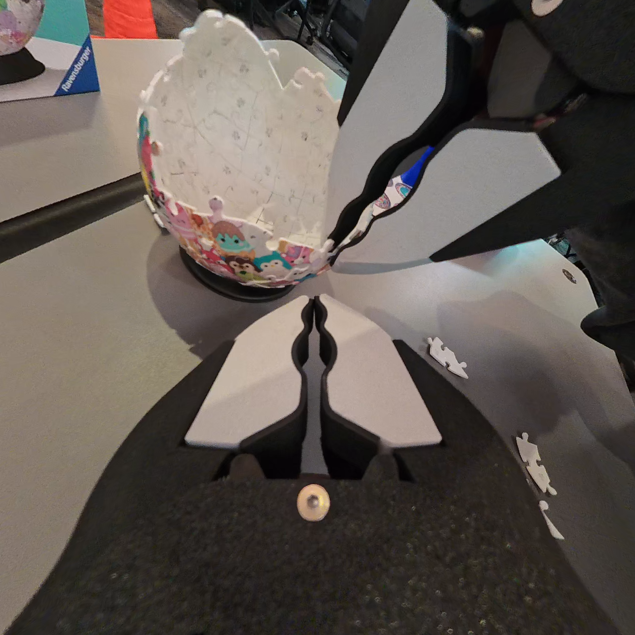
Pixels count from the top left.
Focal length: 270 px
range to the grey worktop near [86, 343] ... 5 in
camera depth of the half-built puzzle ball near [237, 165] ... 8 in
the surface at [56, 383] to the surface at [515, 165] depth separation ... 2 in
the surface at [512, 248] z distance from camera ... 18 in
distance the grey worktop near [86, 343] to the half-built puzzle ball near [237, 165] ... 6 in
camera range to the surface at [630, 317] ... 8 in
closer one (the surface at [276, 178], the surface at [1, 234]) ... the surface at [1, 234]
